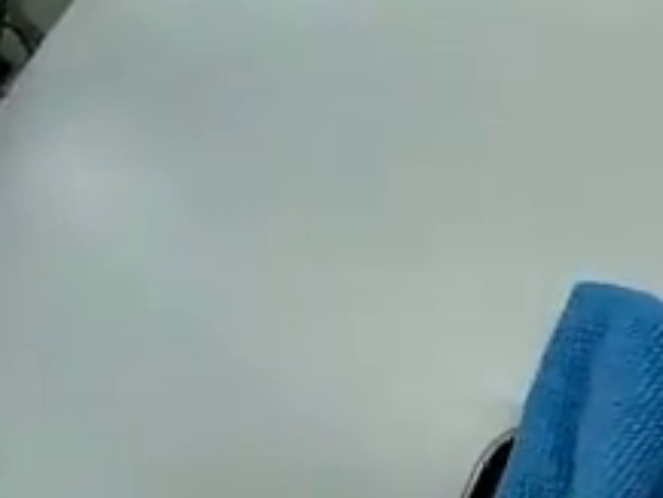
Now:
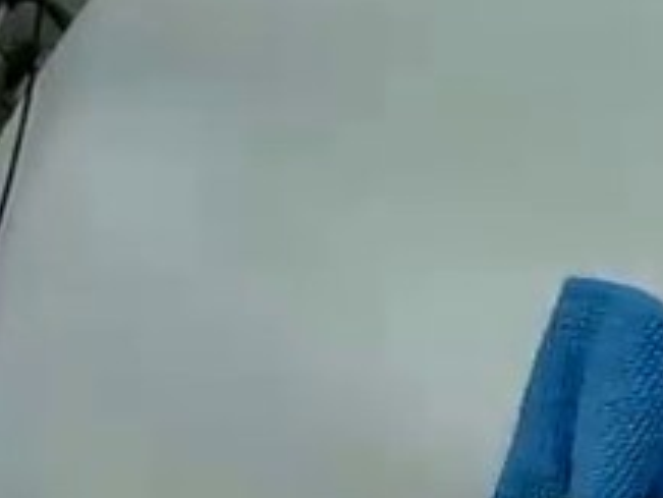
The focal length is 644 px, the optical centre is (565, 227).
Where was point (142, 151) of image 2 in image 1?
[102, 190]
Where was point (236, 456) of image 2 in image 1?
out of view
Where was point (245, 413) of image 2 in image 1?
[198, 466]
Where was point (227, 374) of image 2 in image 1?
[181, 425]
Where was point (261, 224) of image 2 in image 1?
[213, 275]
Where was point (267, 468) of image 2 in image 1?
out of view
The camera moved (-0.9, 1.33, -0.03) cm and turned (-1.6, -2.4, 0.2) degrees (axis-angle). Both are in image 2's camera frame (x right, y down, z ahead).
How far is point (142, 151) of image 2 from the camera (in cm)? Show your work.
Match in image 1: (102, 190)
Lens distortion: too large to triangulate
Depth ≈ 27.7 cm
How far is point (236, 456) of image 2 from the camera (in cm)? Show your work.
Match in image 1: out of view, so can't triangulate
Depth ≈ 17.2 cm
